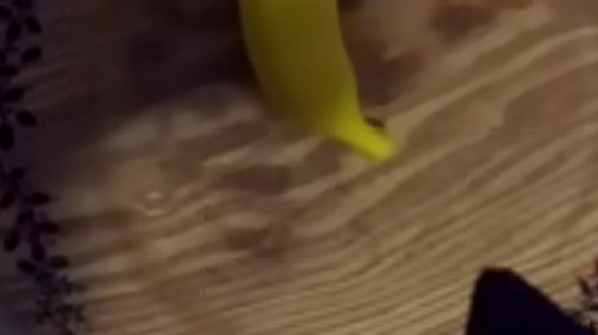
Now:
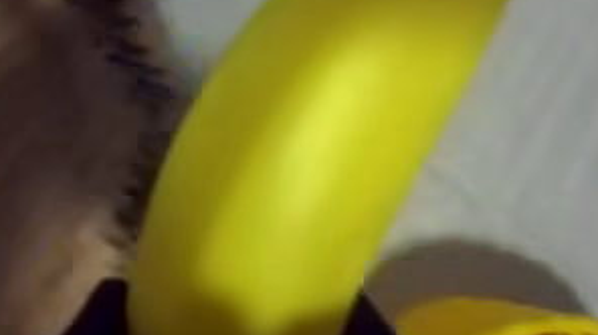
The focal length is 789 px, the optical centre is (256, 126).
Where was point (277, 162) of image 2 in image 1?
moved
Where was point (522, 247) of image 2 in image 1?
out of view
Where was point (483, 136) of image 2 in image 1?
out of view
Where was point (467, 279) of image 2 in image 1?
out of view
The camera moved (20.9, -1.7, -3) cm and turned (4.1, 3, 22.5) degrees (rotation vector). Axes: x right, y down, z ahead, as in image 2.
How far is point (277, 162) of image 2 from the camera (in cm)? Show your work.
Same point in image 1: it moved, so can't triangulate
Depth by eye ≈ 9.0 cm
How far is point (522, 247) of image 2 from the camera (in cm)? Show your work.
Same point in image 1: out of view, so can't triangulate
Depth by eye ≈ 42.1 cm
